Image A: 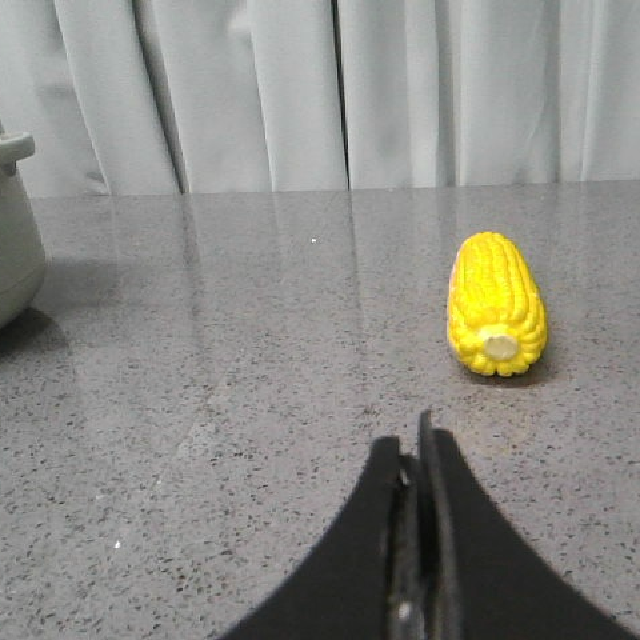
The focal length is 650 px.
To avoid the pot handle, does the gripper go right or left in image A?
right

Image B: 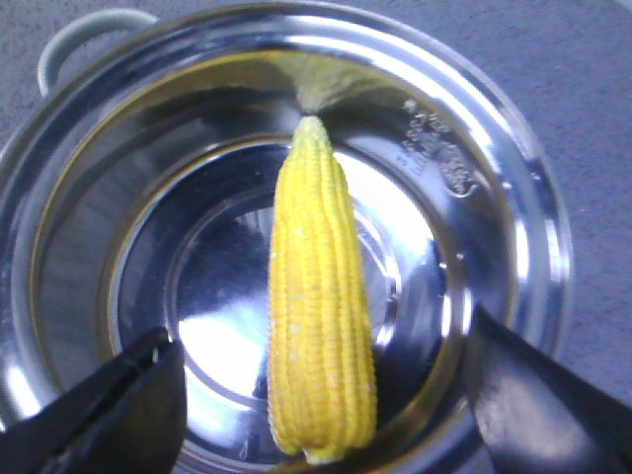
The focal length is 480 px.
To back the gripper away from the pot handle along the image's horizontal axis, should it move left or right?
right

